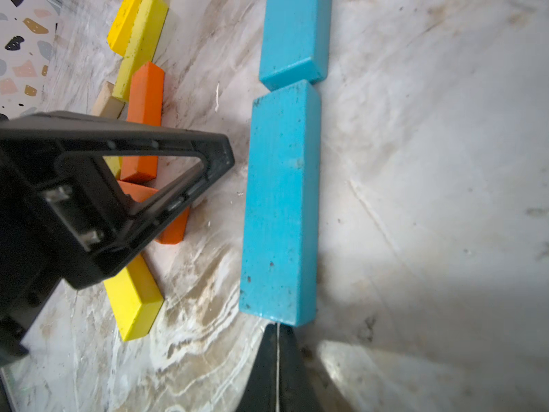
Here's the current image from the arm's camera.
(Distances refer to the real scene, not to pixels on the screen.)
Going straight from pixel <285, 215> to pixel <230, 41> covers 0.126 meters.
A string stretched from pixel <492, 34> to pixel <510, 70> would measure 0.013 meters.
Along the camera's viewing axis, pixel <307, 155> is 0.089 meters out.
